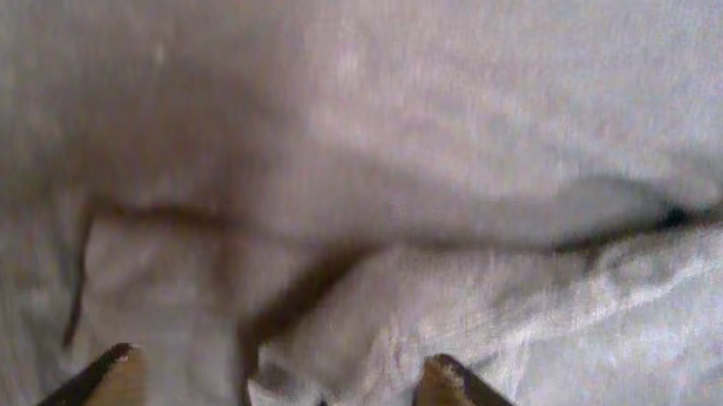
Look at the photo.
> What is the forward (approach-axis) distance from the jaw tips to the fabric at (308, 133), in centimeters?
6.7 centimeters
